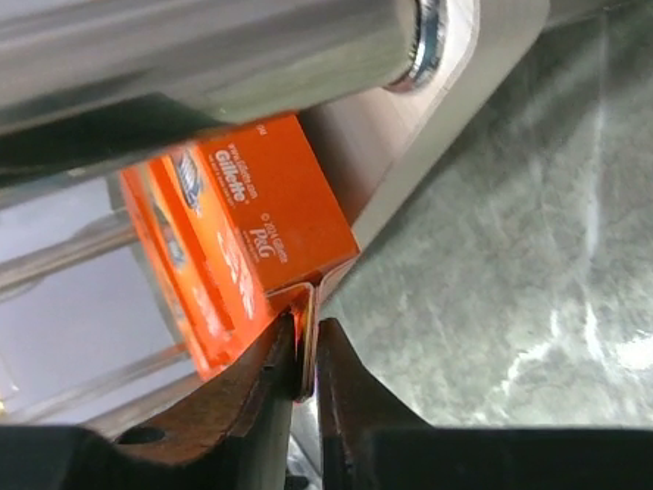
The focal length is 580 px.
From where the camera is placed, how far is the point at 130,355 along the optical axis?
1.013m

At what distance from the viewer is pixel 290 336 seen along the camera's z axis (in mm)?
132

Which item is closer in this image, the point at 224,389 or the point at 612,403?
the point at 224,389

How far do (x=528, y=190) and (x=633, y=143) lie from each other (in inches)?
1.68

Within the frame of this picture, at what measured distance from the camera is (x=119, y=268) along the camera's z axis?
1.009m

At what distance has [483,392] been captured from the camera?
0.258 meters

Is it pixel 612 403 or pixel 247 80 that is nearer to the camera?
pixel 247 80

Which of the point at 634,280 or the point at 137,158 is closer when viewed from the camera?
the point at 137,158

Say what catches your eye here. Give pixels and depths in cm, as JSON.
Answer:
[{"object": "chrome shelf leg", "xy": [213, 38], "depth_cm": 8.1}]

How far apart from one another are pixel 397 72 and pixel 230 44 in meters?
0.031

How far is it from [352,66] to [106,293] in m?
0.992

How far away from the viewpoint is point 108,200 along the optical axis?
96.2cm

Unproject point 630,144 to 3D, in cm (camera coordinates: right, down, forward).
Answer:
(7.6, -2.5, 14.5)

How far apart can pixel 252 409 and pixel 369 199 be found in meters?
0.062

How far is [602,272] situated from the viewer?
0.554 feet

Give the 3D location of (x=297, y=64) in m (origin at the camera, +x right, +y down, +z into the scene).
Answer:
(-0.004, -0.027, 0.088)

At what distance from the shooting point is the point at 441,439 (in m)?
0.034

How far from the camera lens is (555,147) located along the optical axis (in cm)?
16.7
